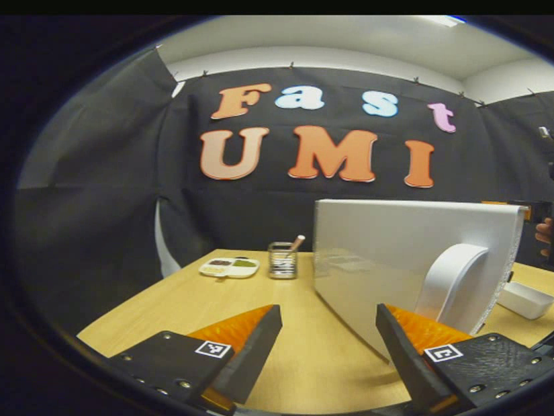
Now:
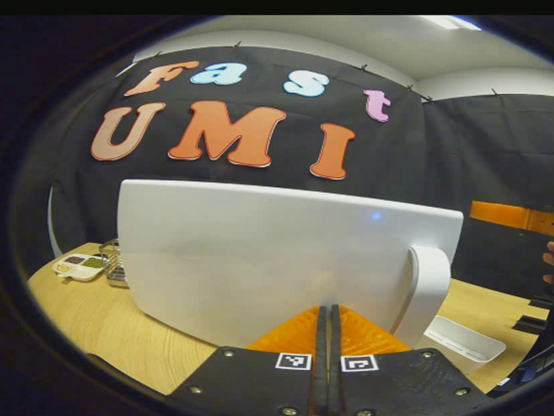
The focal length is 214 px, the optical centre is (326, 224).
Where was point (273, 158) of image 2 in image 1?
[376, 173]
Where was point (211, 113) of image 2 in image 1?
[315, 137]
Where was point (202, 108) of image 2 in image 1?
[305, 133]
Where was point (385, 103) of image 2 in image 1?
[448, 114]
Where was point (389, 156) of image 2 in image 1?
[464, 164]
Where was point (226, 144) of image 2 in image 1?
[336, 163]
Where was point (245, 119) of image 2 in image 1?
[345, 142]
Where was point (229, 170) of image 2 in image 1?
[343, 185]
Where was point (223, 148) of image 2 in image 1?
[334, 167]
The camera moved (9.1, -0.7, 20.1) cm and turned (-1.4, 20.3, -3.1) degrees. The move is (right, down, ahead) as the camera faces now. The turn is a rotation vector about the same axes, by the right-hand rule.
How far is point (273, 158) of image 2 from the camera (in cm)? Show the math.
In image 1: (376, 173)
Lens distortion: too large to triangulate
Estimated depth: about 73.1 cm
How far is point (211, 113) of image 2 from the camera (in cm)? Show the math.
In image 1: (315, 137)
Lens distortion: too large to triangulate
Estimated depth: about 58.9 cm
